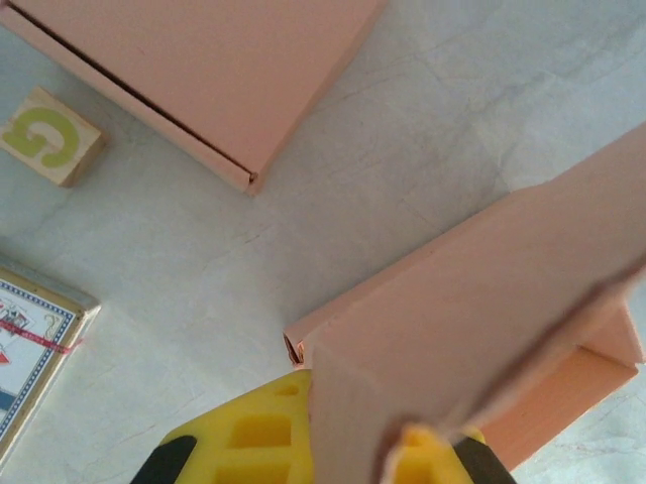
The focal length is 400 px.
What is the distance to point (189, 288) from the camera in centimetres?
19.0

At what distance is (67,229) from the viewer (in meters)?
0.177

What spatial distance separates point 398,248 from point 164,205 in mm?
119

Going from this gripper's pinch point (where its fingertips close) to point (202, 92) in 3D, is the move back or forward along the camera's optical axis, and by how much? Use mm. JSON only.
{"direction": "forward", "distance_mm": 53}

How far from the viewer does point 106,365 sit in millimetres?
184

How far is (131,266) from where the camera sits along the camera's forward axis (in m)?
0.184

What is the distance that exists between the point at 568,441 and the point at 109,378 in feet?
0.870

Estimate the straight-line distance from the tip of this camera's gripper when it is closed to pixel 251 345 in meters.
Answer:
0.111

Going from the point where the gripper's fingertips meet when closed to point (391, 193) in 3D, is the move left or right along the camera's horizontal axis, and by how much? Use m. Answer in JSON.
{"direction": "right", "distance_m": 0.038}

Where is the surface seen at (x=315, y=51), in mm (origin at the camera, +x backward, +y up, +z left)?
(-154, 75, 1)

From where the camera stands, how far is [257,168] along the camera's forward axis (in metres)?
0.153

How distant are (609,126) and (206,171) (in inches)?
9.21

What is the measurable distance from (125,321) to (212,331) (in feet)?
0.131

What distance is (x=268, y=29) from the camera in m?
0.149

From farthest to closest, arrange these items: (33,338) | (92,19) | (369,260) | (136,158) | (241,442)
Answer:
(369,260) → (136,158) → (33,338) → (92,19) → (241,442)

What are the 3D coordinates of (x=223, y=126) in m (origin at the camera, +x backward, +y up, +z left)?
(-0.148, 0.044, 0.035)

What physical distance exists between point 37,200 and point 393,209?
0.549 ft

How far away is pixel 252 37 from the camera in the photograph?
0.486ft

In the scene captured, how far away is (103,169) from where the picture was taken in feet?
0.586

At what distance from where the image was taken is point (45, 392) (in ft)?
0.555

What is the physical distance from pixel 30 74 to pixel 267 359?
0.168m

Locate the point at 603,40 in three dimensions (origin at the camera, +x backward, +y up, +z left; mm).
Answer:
(-229, 118, -167)

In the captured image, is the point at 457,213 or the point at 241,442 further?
the point at 457,213

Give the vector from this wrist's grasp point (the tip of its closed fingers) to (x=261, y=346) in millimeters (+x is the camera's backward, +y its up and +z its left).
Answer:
(-106, -16, 28)

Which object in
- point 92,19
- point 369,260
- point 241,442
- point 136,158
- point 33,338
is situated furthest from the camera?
point 369,260

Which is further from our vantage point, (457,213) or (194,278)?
(457,213)

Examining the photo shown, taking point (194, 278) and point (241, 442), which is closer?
point (241, 442)
